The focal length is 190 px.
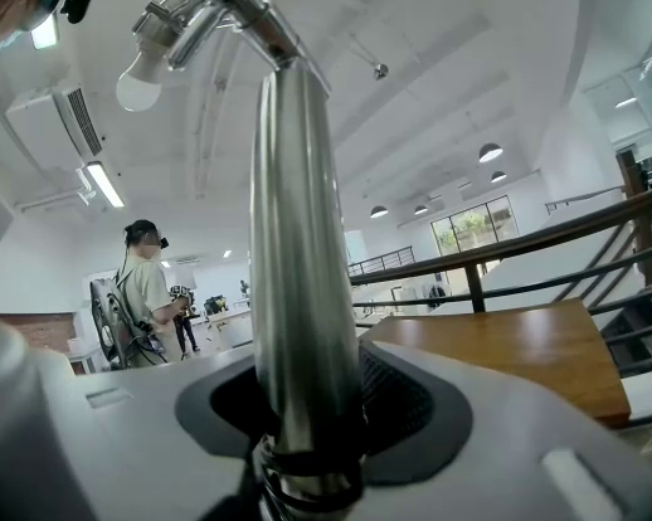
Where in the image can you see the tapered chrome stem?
(295, 259)

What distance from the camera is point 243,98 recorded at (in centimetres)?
188.6

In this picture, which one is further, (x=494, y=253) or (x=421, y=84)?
(x=421, y=84)

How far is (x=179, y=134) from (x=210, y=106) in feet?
2.243

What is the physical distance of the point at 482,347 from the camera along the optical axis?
0.495 metres

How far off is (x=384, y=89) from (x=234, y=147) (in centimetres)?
266.7

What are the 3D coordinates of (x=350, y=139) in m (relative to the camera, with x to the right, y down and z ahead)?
(0.484, -2.417, 3.359)

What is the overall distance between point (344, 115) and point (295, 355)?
378.6 centimetres

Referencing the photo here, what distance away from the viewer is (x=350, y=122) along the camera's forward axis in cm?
306.7

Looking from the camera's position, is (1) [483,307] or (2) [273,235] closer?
(2) [273,235]

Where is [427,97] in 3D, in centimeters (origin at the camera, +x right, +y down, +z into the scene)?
(176.8, -282.9, 242.2)

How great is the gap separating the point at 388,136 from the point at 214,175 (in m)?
3.671

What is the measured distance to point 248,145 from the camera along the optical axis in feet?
9.324

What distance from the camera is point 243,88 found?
172.9 cm

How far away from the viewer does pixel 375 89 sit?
2.314 metres

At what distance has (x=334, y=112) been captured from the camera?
8.896 ft

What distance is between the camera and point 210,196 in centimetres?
385.0

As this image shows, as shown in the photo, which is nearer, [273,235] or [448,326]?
[273,235]
